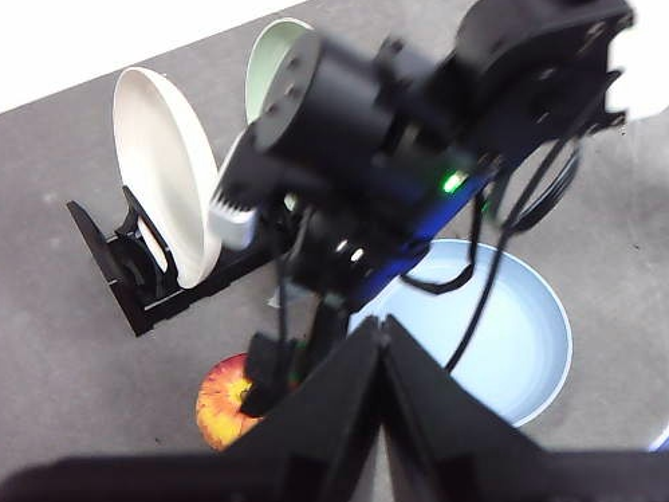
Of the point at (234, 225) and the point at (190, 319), the point at (234, 225) is higher.
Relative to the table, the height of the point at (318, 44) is 13.3 in.
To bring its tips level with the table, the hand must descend 14.7 in.
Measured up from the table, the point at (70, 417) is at 0.0 in.
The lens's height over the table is 19.1 in.
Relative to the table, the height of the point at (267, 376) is 5.1 in.
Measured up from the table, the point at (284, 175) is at 11.1 in.
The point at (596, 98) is 12.3 in above the table.
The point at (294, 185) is 10.8 in above the table.
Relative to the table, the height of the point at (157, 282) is 0.7 in.
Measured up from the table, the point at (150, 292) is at 0.6 in.
